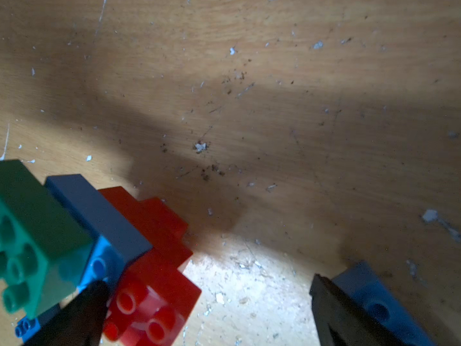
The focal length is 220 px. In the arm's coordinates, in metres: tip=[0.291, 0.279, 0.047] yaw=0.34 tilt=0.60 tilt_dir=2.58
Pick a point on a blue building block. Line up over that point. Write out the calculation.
Blue building block: at (356, 281)
Where the gripper would land: (204, 291)
Offset right in the image ~ 0.061 m
Offset up in the image ~ 0.006 m
Image right, in the arm's axes = (cos(yaw), sin(yaw)) = (cos(0.34), sin(0.34)) = (0.943, 0.333)
Image up, in the arm's axes = (-sin(yaw), cos(yaw)) = (-0.333, 0.943)
Move = offset right * image right + offset up * image up = 0.061 * (0.943, 0.333) + 0.006 * (-0.333, 0.943) = (0.056, 0.026) m
New position = tip + move = (0.291, 0.279) + (0.056, 0.026) = (0.347, 0.305) m
Length of the move = sqrt(0.056**2 + 0.026**2) = 0.062 m
Lined up already (within 0.02 m)? 0.062 >= 0.02, so no
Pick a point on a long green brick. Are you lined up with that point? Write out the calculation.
Long green brick: at (40, 245)
Where the gripper would land: (204, 291)
Offset right in the image ~ -0.046 m
Offset up in the image ~ 0.025 m
Image right, in the arm's axes = (cos(yaw), sin(yaw)) = (cos(0.34), sin(0.34)) = (0.943, 0.333)
Image up, in the arm's axes = (-sin(yaw), cos(yaw)) = (-0.333, 0.943)
Move = offset right * image right + offset up * image up = -0.046 * (0.943, 0.333) + 0.025 * (-0.333, 0.943) = (-0.052, 0.008) m
New position = tip + move = (0.291, 0.279) + (-0.052, 0.008) = (0.239, 0.287) m
Length of the move = sqrt((-0.052)**2 + 0.008**2) = 0.053 m
Lined up (within 0.02 m)? 0.053 >= 0.02, so no
